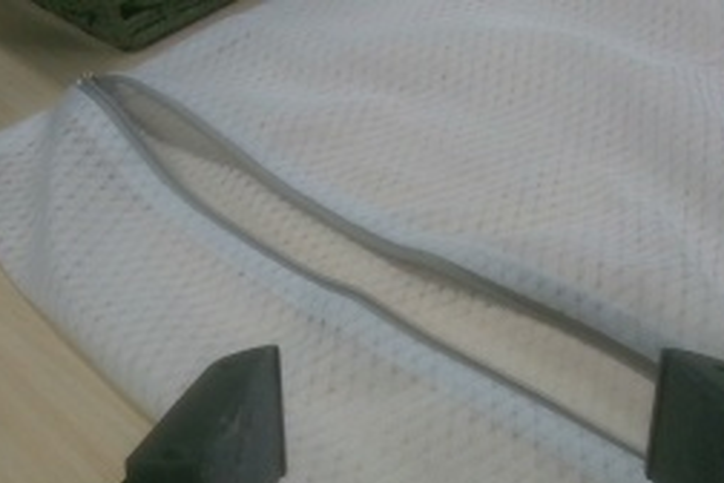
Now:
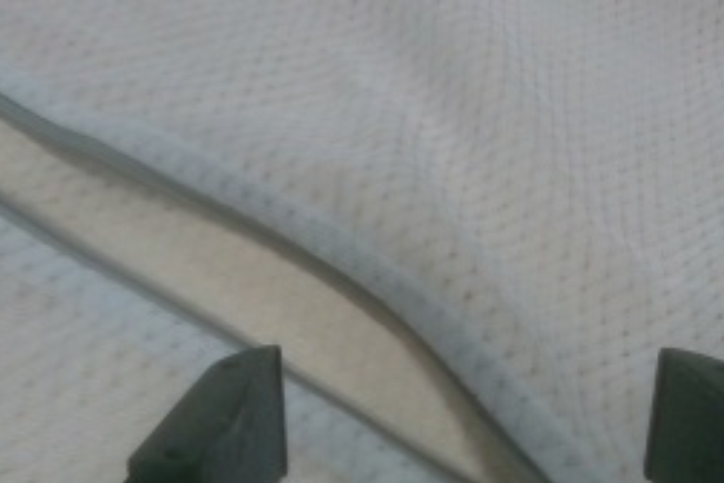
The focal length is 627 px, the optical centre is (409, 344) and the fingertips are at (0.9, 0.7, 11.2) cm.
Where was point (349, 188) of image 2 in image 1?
[649, 286]
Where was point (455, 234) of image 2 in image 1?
out of view
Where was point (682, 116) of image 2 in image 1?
out of view
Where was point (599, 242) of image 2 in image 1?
out of view
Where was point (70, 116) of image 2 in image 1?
[407, 237]
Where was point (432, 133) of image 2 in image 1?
[695, 236]
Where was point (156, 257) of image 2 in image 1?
[485, 344]
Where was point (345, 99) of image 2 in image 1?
[617, 212]
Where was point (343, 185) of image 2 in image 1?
[644, 284]
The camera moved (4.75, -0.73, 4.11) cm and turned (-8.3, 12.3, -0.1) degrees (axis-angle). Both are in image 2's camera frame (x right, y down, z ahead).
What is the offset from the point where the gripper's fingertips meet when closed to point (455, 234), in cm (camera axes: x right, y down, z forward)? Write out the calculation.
Match in image 1: out of view, so can't triangulate
Depth ≈ 17.1 cm
Right of the camera = (x - centre x) * depth / focal length = (455 - 409) * 17.1 / 627 = 1.3 cm
Down from the camera = (y - centre y) * depth / focal length = (234 - 344) * 17.1 / 627 = -3.0 cm
Offset = (right, down, depth) - fingertips = (1.3, -3.0, 17.1) - (0.9, 0.7, 11.2) = (0.4, -3.7, 5.9) cm
Would the fingertips close on that exact spot? no
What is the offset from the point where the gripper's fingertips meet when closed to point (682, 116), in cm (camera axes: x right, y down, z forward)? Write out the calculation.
Match in image 1: out of view, so can't triangulate
Depth ≈ 22.0 cm
Right of the camera = (x - centre x) * depth / focal length = (682 - 409) * 22.0 / 627 = 9.6 cm
Down from the camera = (y - centre y) * depth / focal length = (116 - 344) * 22.0 / 627 = -8.0 cm
Offset = (right, down, depth) - fingertips = (9.6, -8.0, 22.0) - (0.9, 0.7, 11.2) = (8.7, -8.7, 10.8) cm
Would the fingertips close on that exact spot? no
